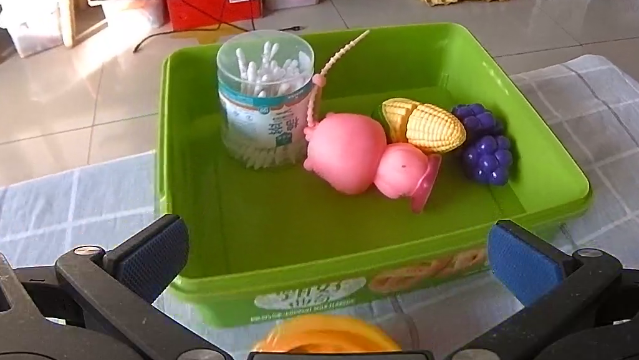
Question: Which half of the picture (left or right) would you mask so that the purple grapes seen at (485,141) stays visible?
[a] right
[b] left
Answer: b

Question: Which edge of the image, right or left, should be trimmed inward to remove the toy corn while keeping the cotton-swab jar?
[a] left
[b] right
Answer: b

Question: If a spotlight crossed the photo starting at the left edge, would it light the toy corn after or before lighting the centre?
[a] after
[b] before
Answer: a

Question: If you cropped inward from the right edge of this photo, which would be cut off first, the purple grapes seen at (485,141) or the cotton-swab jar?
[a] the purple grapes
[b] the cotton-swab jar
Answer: a

